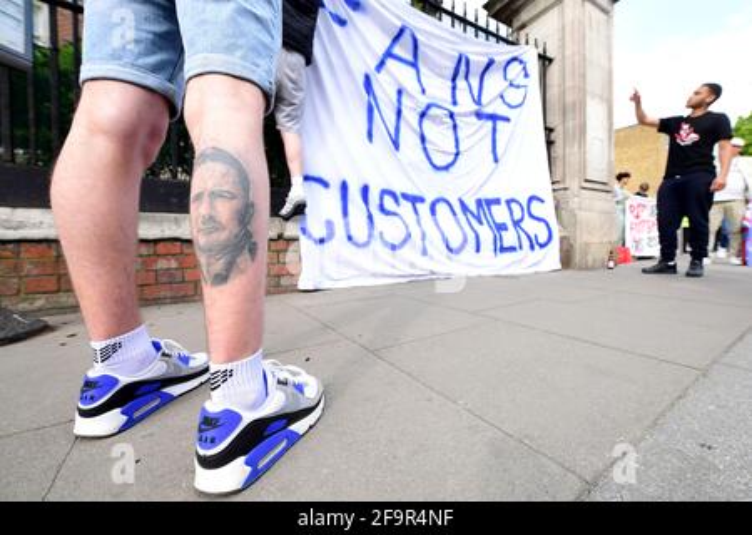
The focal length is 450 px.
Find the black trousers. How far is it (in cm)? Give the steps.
Location: (682, 206)
Endpoints: (672, 261), (692, 173)
Apparent size = √((692 - 672)² + (261 - 173)²) = 90 px
Real size ≈ 84.7 cm
Distance from the camera = focal length × real size / apparent size = 450 × 84.7 / 90 = 423.5 cm
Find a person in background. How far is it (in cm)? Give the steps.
Location: (689, 174)
Endpoints: (674, 273), (701, 86)
Apparent size = √((701 - 674)² + (273 - 86)²) = 189 px
Real size ≈ 173.3 cm
Distance from the camera = focal length × real size / apparent size = 450 × 173.3 / 189 = 412.6 cm
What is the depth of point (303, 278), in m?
2.995
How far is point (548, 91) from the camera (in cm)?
487.8
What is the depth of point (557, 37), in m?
4.782
